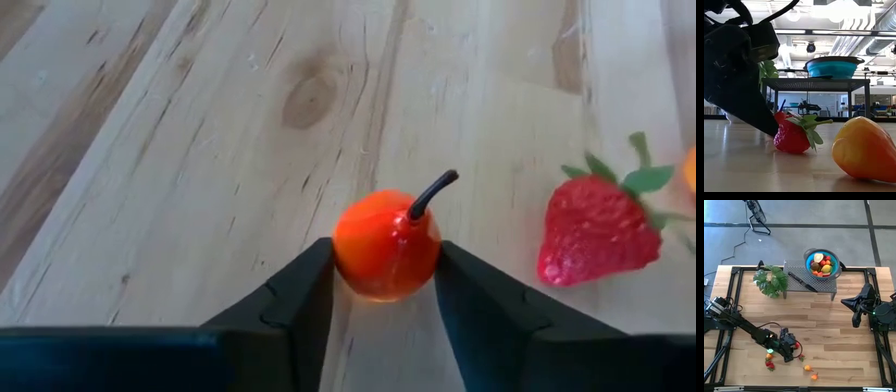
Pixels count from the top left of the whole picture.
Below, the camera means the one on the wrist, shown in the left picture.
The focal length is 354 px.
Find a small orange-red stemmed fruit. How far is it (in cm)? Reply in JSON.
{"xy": [385, 241], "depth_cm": 9.1}
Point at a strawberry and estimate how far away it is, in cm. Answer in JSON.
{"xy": [600, 230], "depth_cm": 9.9}
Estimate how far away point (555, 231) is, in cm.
10.7
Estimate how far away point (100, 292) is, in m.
0.101
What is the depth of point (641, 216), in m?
0.095
